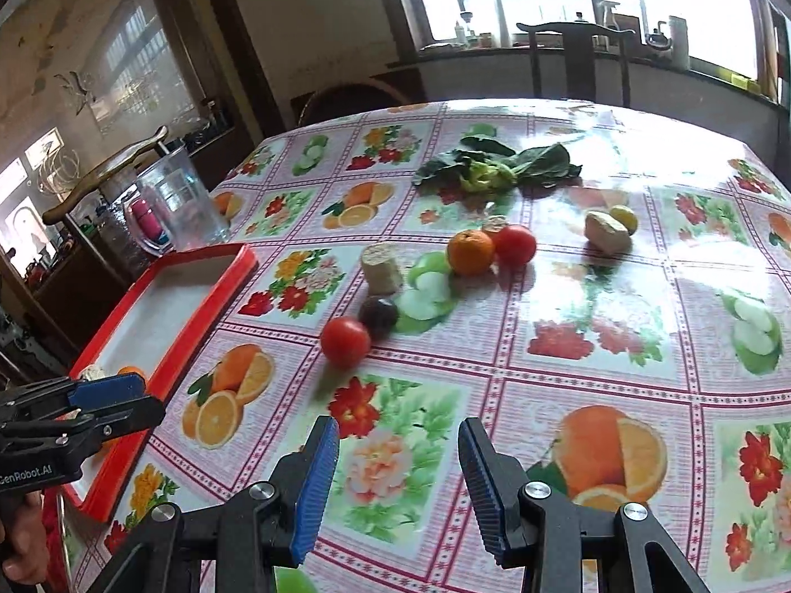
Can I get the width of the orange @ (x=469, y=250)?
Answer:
Around 3.4 centimeters, I'd say.
